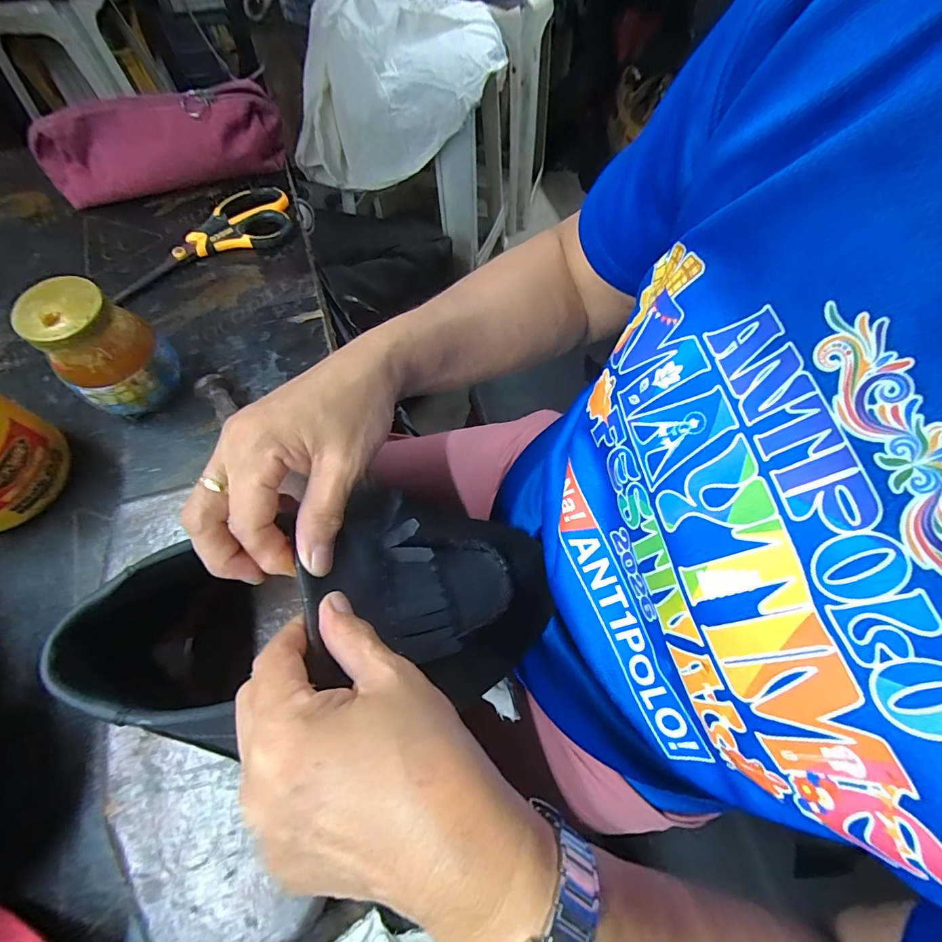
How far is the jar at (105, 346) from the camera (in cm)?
33.2
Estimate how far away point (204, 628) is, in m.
0.213
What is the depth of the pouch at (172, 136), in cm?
45.4
